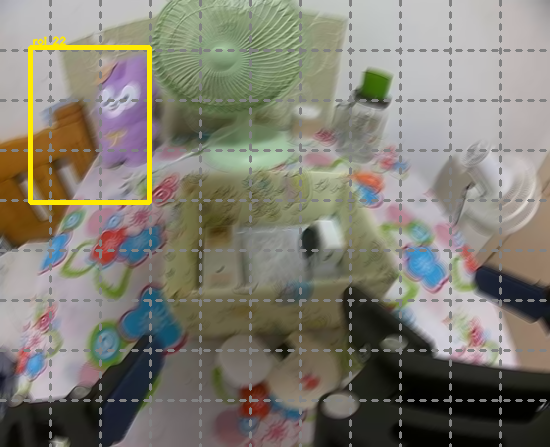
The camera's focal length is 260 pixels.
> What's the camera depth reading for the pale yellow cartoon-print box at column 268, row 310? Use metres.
0.203 metres
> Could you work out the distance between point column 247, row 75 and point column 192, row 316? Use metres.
0.289 metres
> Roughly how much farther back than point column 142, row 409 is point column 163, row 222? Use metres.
0.176 metres
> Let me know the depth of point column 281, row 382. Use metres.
0.217 metres
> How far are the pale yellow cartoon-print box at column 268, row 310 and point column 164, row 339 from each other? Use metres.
0.133 metres
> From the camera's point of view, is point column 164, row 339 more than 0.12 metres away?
Yes
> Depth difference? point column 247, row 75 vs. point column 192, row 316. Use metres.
0.100 metres
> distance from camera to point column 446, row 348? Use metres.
0.251 metres
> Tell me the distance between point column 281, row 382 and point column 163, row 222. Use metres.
0.274 metres
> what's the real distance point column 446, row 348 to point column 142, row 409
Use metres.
0.359 metres
